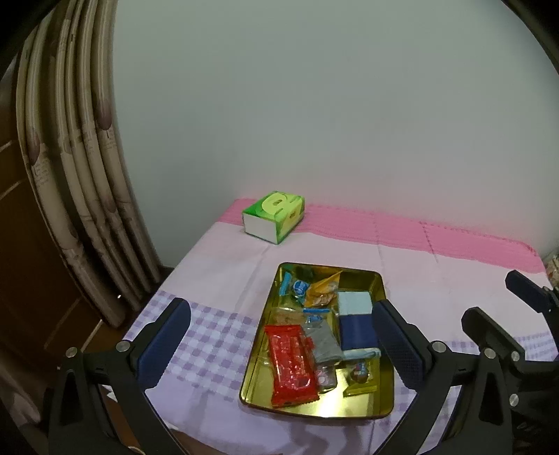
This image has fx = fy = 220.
Tell which is farther away: the green tissue box at (274, 215) or the gold metal tin at (379, 403).

green tissue box

So how far is the red packet at (292, 366) from the light blue box at (353, 303)? (Unit: centimeters) Just the number.

13.3

Depth check: is the grey packet at (323, 341) in front of point (263, 239) from the camera's point of view? True or false?

true

Estimate the real-world distance between the gold metal tin at (379, 403) and the orange packet at (323, 291). (Unit: centimeters) Just the number.

19.3

I'd like the distance from the camera to the dark blue box at (356, 331). (Unit: centimeters) Just the number.

26.1

Quick one: the orange packet at (323, 291) nearer the lens than the red packet at (292, 366)? True or false?

false

